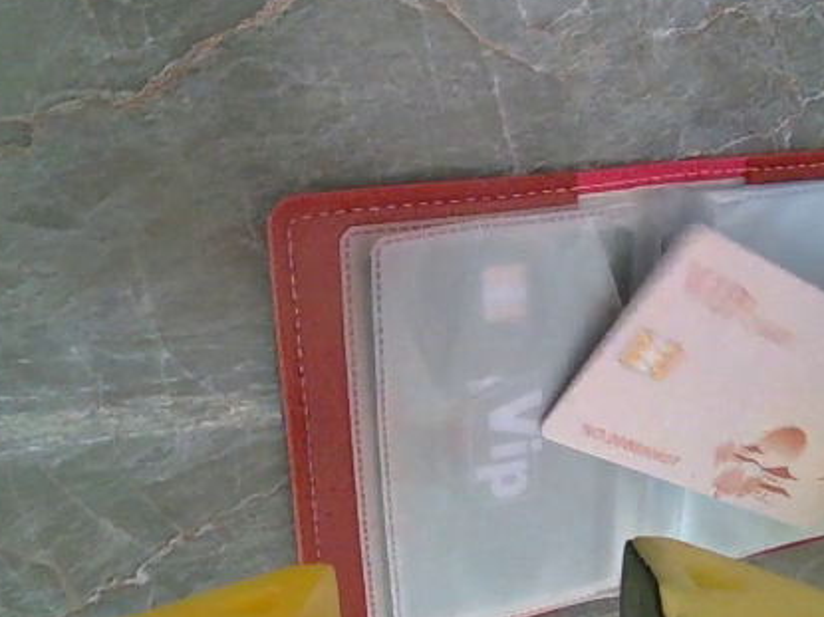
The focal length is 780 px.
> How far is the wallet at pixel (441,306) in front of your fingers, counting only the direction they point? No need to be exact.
6 centimetres
